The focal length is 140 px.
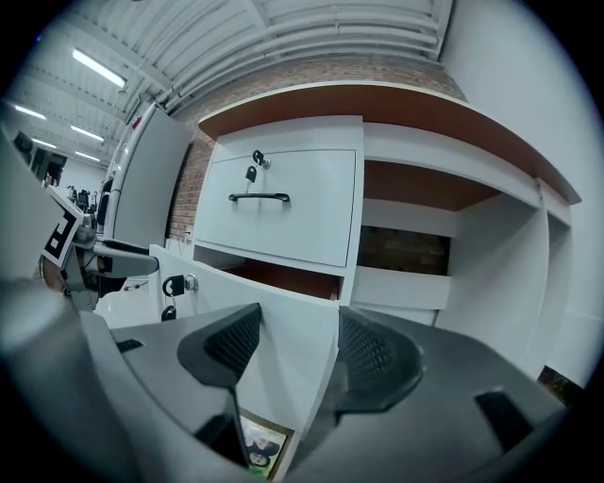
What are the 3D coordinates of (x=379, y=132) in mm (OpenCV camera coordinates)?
(137, -179, 193)

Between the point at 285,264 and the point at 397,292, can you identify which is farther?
the point at 397,292

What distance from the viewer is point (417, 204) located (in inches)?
19.65

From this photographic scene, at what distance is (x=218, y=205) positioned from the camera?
0.25 metres

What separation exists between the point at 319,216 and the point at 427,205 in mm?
582

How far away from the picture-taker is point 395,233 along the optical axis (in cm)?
62.9

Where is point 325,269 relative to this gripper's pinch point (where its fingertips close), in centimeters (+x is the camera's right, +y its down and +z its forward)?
(4.1, -0.8, 8.2)

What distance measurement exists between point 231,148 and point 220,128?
0.07 metres

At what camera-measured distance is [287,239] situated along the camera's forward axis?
20.6 cm

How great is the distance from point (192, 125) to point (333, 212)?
2.23 m

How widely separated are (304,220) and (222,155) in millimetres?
246

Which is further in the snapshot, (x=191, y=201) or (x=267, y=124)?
(x=191, y=201)

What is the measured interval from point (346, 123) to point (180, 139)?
1.70 metres

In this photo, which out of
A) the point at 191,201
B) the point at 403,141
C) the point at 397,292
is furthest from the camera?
the point at 191,201

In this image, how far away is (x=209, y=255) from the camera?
0.946 feet

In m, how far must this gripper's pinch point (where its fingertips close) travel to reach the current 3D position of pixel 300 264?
0.09

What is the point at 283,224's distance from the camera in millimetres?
210

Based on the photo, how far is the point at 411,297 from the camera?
0.48 m

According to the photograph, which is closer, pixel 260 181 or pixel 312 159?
pixel 312 159

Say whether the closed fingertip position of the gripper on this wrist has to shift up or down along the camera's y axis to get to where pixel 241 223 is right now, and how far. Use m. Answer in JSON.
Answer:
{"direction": "up", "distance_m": 0.076}

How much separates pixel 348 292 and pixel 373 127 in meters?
0.27

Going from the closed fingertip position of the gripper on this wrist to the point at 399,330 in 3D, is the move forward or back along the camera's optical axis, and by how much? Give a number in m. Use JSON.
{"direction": "back", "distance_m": 0.055}

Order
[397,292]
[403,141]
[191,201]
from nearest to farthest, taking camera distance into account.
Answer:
[403,141] < [397,292] < [191,201]

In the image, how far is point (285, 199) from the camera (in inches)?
7.97

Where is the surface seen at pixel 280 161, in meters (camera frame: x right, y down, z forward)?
(-0.032, -0.126, 0.222)

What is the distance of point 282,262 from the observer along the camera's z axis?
0.675ft

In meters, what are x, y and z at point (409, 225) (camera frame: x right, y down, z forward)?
(0.465, -0.045, 0.519)
